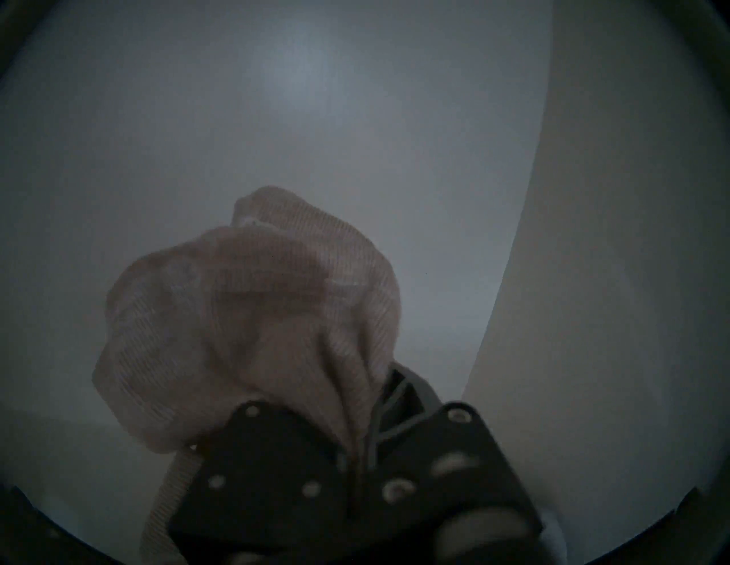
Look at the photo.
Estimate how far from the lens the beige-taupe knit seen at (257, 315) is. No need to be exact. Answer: 9 centimeters
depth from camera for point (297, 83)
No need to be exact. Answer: 26 centimeters
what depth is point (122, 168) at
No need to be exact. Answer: 26 centimeters
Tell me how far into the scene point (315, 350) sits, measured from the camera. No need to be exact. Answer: 8 centimeters
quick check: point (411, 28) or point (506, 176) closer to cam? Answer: point (411, 28)
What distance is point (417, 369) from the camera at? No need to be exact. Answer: 48 centimeters
